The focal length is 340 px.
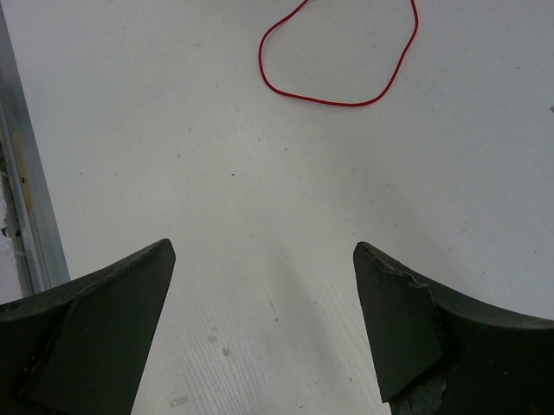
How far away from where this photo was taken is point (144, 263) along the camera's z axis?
0.119 metres

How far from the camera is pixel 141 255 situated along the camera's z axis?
0.122 meters

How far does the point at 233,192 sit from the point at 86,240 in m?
0.146

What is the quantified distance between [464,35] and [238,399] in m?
0.420

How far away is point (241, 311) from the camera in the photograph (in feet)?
0.930

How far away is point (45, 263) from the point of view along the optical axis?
31.4cm

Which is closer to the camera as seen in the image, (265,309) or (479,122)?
(265,309)

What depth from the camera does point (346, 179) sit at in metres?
0.317

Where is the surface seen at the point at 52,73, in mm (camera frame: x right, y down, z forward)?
(-263, -162, 391)

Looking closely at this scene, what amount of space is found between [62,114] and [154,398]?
309 mm

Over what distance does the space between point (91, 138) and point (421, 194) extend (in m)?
0.336

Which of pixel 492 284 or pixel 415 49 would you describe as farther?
pixel 415 49

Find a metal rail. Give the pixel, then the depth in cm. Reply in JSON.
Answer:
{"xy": [26, 199], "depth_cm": 34.0}

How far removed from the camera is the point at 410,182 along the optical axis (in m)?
0.310

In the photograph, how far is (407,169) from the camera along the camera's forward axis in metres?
0.315

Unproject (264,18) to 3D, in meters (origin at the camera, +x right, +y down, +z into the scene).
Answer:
(-0.015, -0.227, 0.392)

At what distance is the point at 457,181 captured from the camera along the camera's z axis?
0.307m

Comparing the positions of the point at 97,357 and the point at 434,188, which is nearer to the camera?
the point at 97,357
